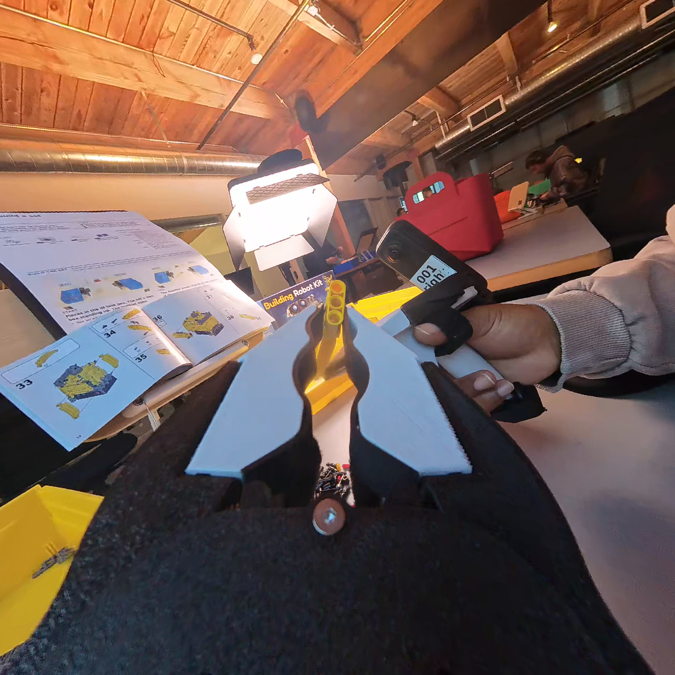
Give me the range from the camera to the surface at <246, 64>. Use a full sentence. The camera is separated from the surface at <246, 64> by 3.254 m.
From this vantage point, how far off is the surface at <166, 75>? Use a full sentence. The estimated depth of the surface at <166, 75> from the camera is 2.794 m.
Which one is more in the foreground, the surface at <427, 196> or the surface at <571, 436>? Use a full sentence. Between the surface at <427, 196> and the surface at <571, 436>, the lens is nearest to the surface at <571, 436>.
